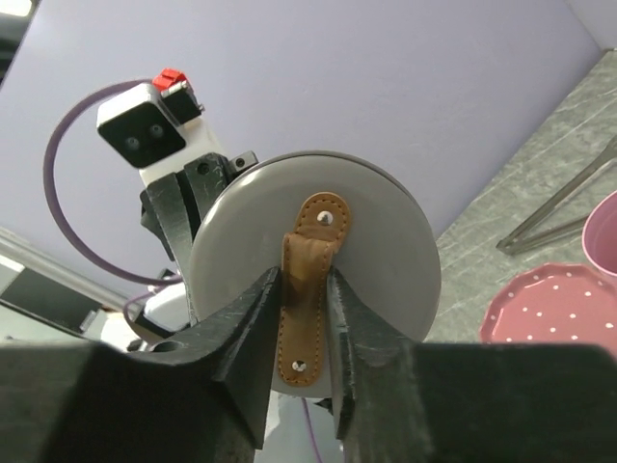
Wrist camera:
The Euclidean distance from the pink dotted plate at column 554, row 309 to the brown strap at column 310, row 260 measures fifty centimetres.
Relative to the camera, point column 581, row 127 is deeper than the brown strap at column 310, row 260 by fifty-two centimetres.
Looking through the camera, point column 424, row 18 is about sixty-nine centimetres away.
